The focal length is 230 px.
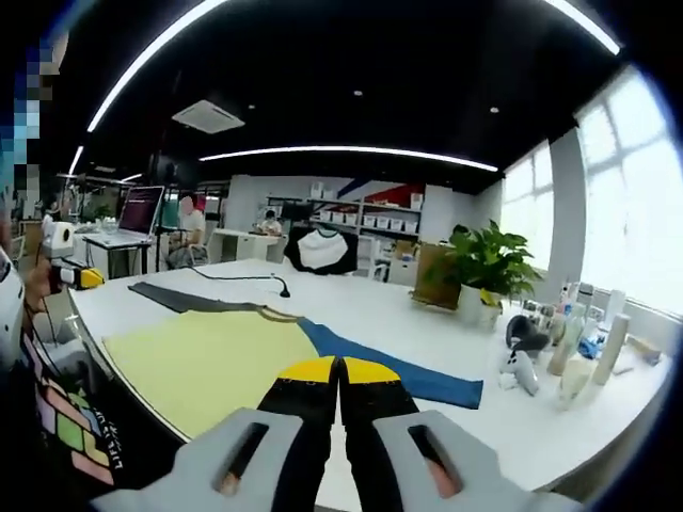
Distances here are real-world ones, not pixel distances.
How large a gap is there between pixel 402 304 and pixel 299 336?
504 mm

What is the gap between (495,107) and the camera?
1602mm

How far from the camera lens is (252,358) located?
348mm

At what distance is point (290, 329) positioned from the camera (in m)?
0.50

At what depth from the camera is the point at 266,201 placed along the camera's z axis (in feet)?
19.81

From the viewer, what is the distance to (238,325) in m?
0.46

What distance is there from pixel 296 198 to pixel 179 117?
3.80 meters

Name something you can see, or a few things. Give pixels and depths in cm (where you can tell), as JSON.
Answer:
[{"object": "long white desk", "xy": [406, 320], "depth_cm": 66.9}, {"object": "computer monitor", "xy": [139, 209]}]

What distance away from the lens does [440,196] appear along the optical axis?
494.1cm

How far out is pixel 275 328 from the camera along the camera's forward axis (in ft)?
1.60

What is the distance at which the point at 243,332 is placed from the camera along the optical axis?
1.428 feet

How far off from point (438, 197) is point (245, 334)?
17.841ft

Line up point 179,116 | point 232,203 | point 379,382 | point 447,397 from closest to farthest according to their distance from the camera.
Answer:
point 379,382, point 447,397, point 179,116, point 232,203

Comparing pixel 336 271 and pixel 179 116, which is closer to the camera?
pixel 336 271

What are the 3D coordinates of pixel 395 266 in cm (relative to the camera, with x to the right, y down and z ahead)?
(77.4, 15.4, 303.3)

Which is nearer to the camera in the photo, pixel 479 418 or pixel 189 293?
pixel 479 418

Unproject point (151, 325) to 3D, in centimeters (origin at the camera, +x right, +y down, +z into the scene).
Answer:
(-40.5, 15.3, 34.0)

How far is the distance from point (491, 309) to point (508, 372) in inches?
11.52
